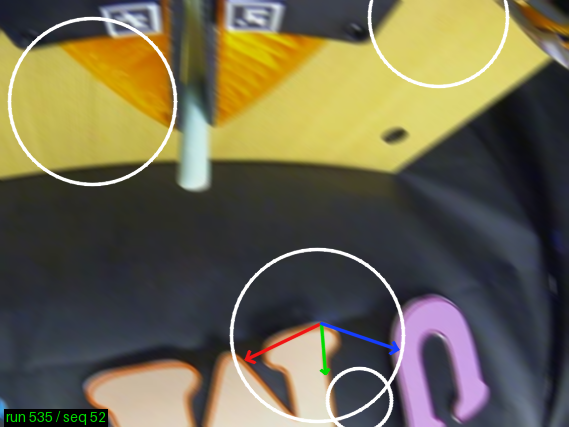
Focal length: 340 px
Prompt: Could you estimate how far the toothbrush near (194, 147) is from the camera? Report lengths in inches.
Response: approximately 5.5 inches

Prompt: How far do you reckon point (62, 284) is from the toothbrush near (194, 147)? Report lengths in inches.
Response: approximately 14.1 inches

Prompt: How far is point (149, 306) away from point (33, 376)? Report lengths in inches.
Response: approximately 7.9 inches

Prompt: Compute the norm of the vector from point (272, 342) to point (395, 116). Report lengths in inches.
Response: approximately 19.0 inches

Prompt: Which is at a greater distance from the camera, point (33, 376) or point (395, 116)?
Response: point (395, 116)

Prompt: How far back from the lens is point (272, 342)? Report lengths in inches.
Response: approximately 17.9 inches

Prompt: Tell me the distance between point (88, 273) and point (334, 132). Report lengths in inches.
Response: approximately 18.6 inches

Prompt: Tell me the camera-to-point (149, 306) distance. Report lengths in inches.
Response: approximately 15.7 inches

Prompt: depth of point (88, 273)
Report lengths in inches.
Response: approximately 14.9 inches

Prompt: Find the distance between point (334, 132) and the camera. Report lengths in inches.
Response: approximately 22.3 inches

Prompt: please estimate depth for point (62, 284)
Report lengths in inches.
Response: approximately 13.9 inches

